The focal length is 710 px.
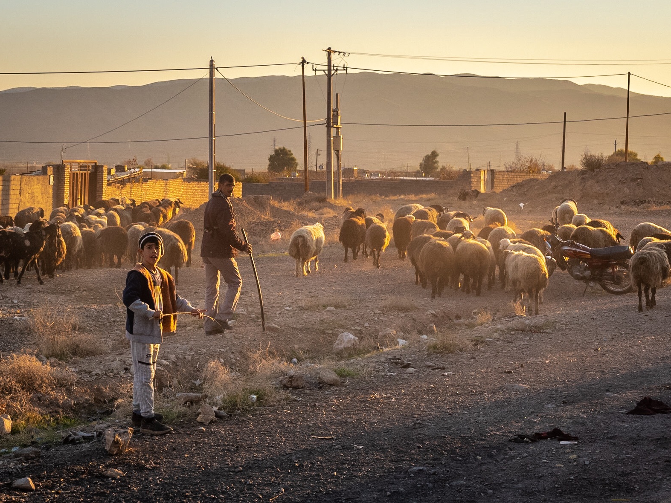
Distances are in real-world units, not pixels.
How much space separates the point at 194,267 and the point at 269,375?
404 inches

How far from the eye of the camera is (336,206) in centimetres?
3429

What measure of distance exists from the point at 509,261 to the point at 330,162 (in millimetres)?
24973

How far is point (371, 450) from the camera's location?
5844 millimetres

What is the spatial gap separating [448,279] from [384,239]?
3.47m

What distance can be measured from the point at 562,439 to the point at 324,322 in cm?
593

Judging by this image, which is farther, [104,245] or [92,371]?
[104,245]

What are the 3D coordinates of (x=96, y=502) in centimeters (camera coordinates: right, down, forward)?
(-168, 177, 501)

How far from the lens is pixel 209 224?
31.2 ft

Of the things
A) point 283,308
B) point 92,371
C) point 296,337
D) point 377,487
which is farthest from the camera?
point 283,308

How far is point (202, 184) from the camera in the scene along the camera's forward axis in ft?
132

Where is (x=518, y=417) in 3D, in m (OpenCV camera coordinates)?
(1.71, 1.55, 6.61)

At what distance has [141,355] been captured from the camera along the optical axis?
20.5 feet

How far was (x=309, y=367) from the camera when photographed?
8.94 metres

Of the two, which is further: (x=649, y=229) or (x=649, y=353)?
(x=649, y=229)

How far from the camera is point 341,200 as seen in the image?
37688mm

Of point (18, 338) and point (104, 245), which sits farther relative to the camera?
point (104, 245)

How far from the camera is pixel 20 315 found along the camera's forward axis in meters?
11.0

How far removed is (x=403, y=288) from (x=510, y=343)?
16.9 ft

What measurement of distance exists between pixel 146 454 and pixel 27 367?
2658 mm

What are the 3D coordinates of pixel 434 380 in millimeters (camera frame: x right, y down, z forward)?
(1141, 1493, 8147)

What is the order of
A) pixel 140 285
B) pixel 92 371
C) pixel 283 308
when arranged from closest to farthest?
pixel 140 285 < pixel 92 371 < pixel 283 308

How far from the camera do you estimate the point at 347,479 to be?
17.3 feet
